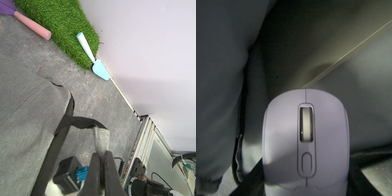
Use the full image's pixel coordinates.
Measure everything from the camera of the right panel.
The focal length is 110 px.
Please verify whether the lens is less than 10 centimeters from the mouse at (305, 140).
Yes.

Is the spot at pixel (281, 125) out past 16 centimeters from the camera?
No.

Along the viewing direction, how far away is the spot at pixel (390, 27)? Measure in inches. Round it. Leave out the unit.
3

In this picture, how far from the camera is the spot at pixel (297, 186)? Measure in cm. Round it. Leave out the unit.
6

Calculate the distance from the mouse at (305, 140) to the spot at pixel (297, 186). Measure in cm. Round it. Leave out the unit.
2

